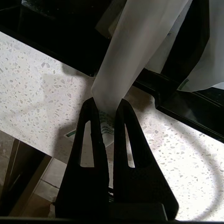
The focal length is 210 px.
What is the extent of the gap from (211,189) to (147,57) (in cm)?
19.4

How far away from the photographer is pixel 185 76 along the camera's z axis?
0.506 ft

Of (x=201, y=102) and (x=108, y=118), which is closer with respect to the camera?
(x=108, y=118)

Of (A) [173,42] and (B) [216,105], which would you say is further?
(B) [216,105]

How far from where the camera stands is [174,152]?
225 mm

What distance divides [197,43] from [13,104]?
19.6 cm

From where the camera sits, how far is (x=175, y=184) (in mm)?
252

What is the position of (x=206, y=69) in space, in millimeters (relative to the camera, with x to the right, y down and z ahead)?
(57, -26, 132)

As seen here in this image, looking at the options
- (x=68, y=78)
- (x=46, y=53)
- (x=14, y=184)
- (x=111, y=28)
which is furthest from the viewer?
(x=14, y=184)

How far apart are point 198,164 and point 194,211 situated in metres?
0.086

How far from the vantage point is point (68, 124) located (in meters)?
0.231

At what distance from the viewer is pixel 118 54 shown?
116mm

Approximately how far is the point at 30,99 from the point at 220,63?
18.1cm

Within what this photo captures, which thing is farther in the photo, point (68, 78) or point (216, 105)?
point (68, 78)

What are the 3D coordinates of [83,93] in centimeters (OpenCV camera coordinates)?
(-2.9, -1.9, 20.4)

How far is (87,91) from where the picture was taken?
0.201 metres

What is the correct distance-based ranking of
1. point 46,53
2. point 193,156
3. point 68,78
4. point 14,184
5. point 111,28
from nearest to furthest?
point 46,53 → point 111,28 → point 68,78 → point 193,156 → point 14,184

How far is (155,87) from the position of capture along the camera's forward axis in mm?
145

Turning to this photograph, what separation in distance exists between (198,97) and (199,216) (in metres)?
0.191

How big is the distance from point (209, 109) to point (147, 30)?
0.079m

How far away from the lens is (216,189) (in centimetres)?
24.3

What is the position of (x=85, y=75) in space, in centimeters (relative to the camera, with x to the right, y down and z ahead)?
(-2.5, -3.4, 19.3)

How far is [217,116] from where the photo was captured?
0.152 metres
